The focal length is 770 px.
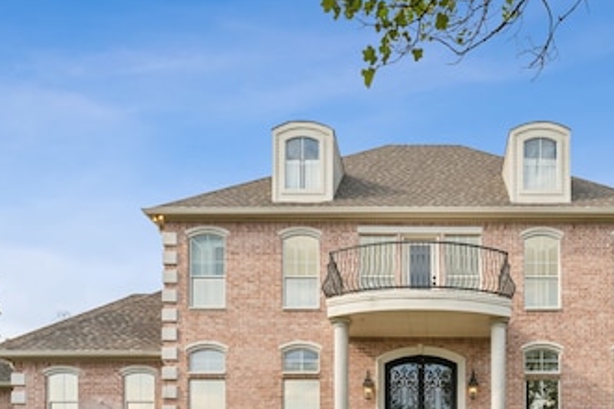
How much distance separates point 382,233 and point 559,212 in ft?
13.6

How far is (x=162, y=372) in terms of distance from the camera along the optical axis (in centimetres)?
1808

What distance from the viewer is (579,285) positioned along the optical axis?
56.5 feet

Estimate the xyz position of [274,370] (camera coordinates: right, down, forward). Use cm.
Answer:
(-74, 384, 1772)

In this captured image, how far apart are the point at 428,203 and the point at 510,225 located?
1.99 metres

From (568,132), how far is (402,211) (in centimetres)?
448

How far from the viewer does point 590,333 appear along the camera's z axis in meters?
17.0

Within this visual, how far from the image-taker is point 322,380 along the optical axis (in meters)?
17.5

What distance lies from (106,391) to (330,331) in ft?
18.4

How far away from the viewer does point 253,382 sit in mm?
17722

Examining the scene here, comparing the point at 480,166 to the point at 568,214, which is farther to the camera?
the point at 480,166

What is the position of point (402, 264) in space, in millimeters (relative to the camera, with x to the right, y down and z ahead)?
(2214, 1393, 17655)

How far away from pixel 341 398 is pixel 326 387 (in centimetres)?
121

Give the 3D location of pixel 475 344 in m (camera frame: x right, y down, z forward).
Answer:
(3.90, 3.25, 17.39)

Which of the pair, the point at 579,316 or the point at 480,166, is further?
the point at 480,166

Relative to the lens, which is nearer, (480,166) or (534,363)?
(534,363)

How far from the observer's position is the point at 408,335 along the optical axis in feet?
57.3

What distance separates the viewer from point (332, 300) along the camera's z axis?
16.5m

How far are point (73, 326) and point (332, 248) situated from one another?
7027 millimetres

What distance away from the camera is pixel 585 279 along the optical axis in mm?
17227

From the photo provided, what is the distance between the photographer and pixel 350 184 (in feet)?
63.6
